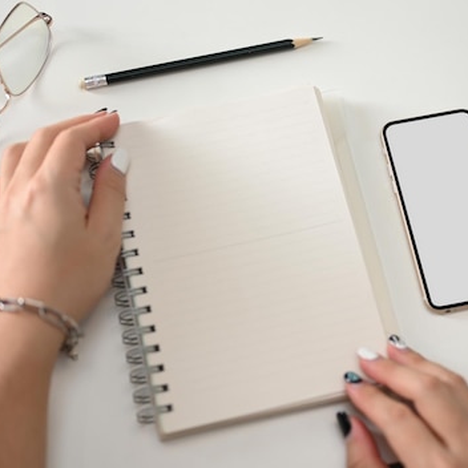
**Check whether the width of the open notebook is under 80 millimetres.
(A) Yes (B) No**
B

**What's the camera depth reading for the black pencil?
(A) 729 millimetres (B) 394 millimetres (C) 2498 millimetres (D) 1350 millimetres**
A

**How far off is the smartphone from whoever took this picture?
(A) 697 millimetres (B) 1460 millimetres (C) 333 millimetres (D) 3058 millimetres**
A

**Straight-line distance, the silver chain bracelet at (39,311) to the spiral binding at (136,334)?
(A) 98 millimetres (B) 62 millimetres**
B

